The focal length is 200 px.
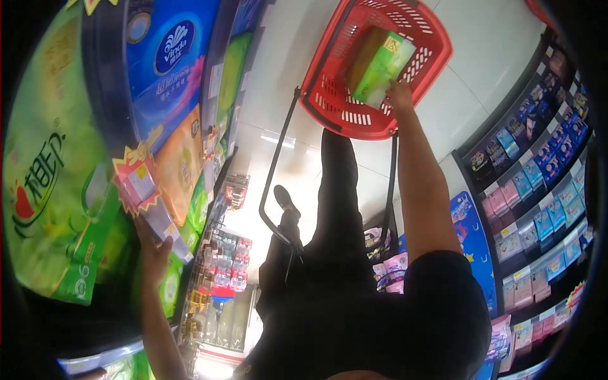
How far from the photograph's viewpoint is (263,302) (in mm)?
526

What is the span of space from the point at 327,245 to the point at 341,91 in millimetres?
577

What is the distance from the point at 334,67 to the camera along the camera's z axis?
68.7 centimetres

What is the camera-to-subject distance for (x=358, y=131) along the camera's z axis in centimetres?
58.5

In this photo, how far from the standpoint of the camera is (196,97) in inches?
15.54

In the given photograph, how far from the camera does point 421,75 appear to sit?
0.411m

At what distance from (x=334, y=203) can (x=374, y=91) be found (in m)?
0.375

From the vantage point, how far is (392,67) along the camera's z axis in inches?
17.94

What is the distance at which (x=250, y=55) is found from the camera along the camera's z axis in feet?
1.958

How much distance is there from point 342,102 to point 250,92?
499mm

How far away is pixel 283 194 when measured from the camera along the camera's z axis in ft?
4.085

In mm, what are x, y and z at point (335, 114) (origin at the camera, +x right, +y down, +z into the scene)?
(109, -240, 602)

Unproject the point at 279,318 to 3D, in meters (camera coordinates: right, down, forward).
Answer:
(-0.065, 0.368, 0.459)

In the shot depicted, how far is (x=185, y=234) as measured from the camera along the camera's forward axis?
641 millimetres

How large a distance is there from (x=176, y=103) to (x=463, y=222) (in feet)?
4.137

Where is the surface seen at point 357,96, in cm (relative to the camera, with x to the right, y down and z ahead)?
(17.5, -28.8, 55.5)
